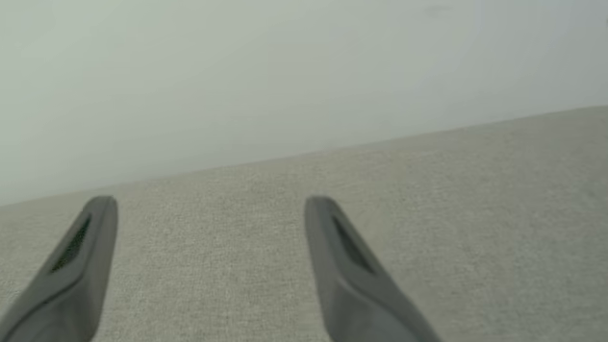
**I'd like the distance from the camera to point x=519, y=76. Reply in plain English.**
Depth: 64.6 cm.

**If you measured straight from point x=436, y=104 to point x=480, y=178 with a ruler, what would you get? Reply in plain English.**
~27.9 cm

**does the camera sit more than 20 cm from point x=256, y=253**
Yes.

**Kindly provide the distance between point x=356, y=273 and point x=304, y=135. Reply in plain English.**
I'd say 59.4 cm.

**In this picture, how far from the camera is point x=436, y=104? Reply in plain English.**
66.1 cm from the camera.

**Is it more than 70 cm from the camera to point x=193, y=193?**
No.

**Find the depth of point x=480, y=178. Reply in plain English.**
Roughly 39.9 cm.

